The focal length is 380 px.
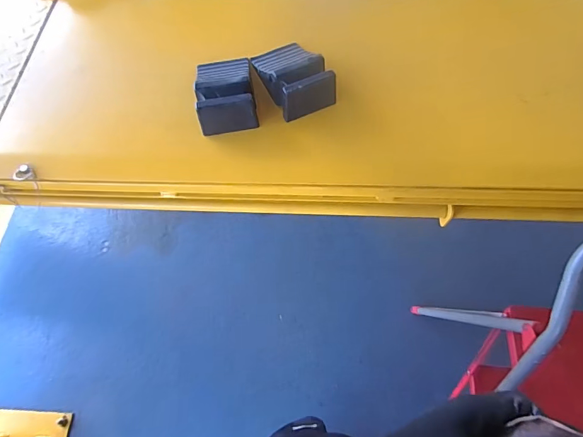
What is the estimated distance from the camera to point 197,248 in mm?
1645

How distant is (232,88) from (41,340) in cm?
142.6

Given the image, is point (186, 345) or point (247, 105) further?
point (186, 345)

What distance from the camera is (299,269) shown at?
1.622 m

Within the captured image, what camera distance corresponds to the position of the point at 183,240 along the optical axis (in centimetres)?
165.9

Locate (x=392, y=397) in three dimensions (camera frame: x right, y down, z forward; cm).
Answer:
(37.3, 65.8, 140.7)

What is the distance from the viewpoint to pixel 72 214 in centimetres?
173.7

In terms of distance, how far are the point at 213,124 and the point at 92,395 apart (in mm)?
1293

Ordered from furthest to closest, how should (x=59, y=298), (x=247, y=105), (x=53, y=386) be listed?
(x=59, y=298) → (x=53, y=386) → (x=247, y=105)

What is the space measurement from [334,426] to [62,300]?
47.19 inches

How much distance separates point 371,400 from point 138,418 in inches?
33.76

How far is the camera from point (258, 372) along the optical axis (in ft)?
4.793

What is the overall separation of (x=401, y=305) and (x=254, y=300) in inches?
22.95

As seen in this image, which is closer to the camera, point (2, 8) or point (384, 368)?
point (2, 8)

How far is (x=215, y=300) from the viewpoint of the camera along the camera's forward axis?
1570mm

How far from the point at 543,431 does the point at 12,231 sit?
80.71 inches

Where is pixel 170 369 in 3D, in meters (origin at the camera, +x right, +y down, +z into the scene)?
(-0.466, 0.584, 1.476)

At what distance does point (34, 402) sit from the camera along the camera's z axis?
1.411 metres

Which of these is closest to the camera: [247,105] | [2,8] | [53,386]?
[247,105]

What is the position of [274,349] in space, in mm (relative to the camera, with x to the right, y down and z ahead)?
(-66, 506, 1484)

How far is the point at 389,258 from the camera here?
1.526 metres

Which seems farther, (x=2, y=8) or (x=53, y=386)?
(x=53, y=386)

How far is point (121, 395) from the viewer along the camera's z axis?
4.698 ft
